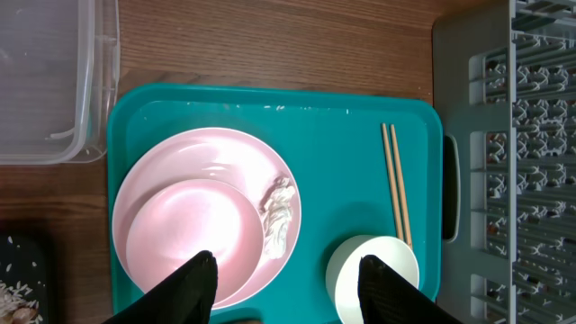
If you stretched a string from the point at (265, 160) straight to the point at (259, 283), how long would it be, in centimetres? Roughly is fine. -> 13 centimetres
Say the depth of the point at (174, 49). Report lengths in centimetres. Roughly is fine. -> 30 centimetres
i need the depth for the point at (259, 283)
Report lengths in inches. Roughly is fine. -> 13 inches
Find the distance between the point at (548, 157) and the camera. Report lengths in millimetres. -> 485 millimetres
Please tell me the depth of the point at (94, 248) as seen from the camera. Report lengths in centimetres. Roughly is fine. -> 28 centimetres
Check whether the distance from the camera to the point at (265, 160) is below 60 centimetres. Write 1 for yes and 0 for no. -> 1
